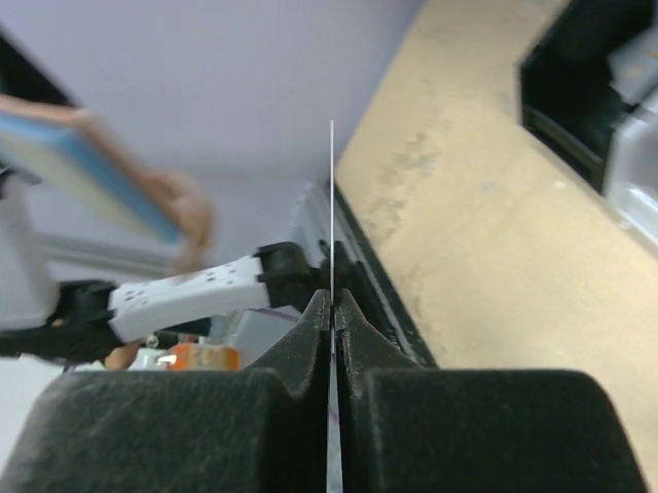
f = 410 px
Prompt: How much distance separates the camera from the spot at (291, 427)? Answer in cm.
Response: 4.9 cm

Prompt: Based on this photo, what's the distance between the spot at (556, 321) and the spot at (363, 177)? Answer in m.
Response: 0.406 m

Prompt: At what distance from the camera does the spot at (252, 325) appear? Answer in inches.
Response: 37.2 in

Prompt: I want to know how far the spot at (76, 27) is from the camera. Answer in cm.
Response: 55.1 cm

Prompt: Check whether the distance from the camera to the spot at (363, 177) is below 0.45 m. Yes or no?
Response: No

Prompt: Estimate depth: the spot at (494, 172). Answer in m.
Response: 0.440 m

